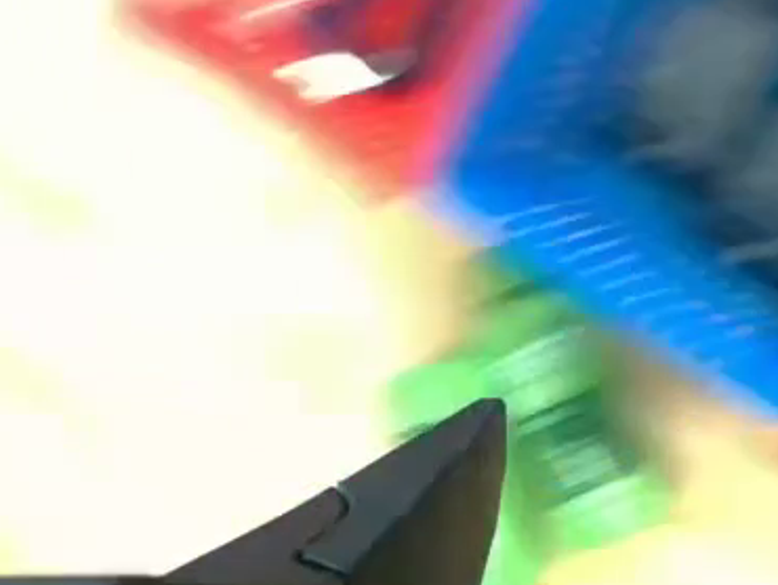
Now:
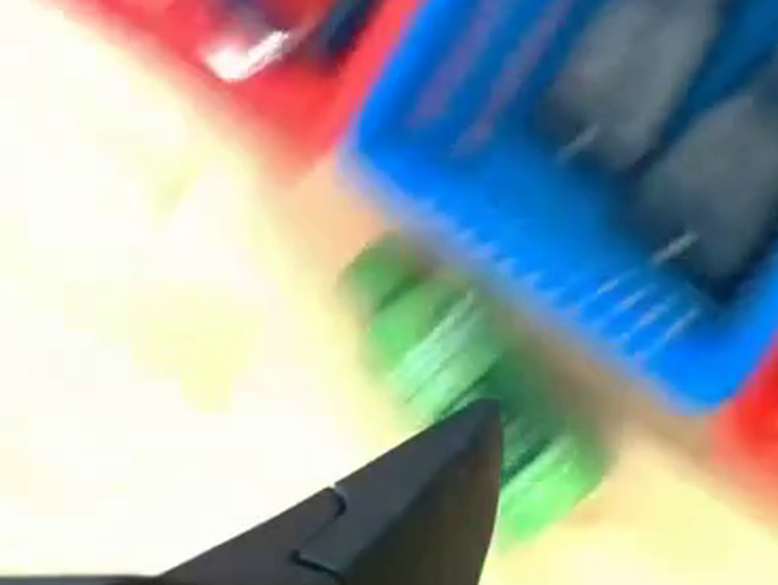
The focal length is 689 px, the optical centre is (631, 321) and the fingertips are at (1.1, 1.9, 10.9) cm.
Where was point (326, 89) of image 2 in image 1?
[409, 111]
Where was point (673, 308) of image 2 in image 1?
[752, 310]
